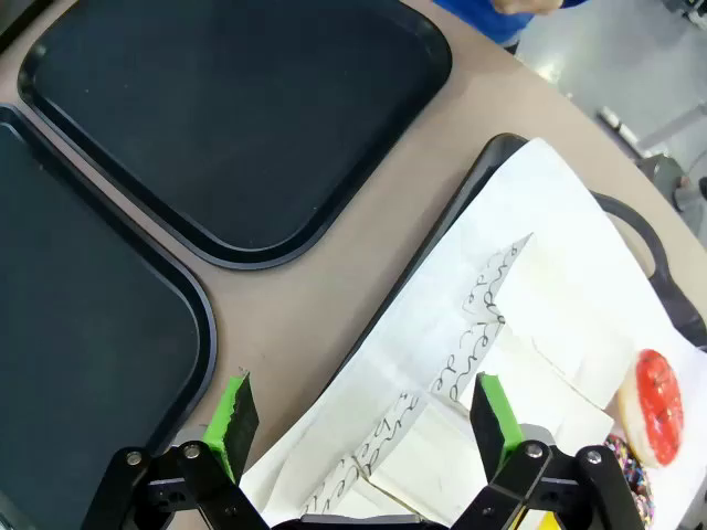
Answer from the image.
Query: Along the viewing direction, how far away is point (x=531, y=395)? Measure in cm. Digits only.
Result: 20.6
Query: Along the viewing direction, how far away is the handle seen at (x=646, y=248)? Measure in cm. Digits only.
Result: 30.0
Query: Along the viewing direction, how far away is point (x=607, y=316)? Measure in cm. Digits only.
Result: 26.0
